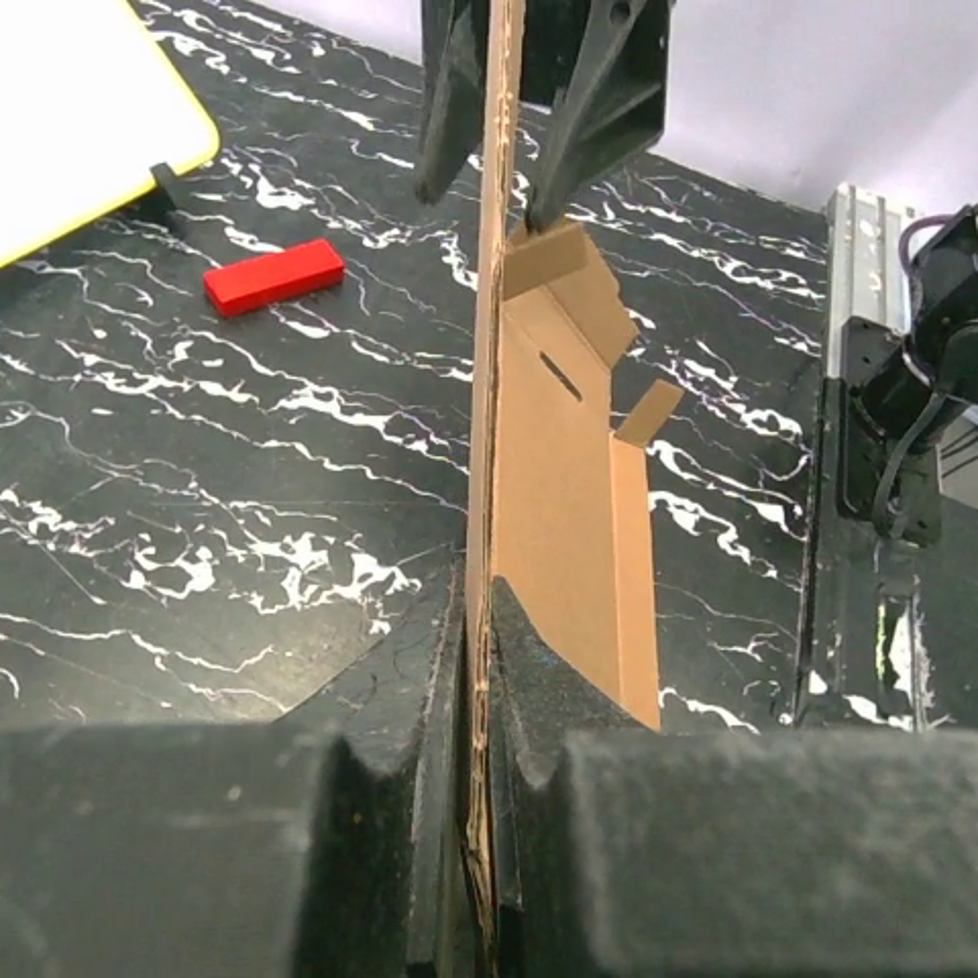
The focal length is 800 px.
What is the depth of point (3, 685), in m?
0.349
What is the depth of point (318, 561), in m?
0.417
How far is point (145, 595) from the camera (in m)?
0.386
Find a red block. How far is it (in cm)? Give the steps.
Position in the image: (300, 269)
Edges: (208, 297), (339, 258)
Apparent size = sqrt((339 - 208)^2 + (297 - 258)^2) = 137 px
True size: about 8.8 cm
Distance = focal length * true size / apparent size = 800 * 8.8 / 137 = 51.4 cm
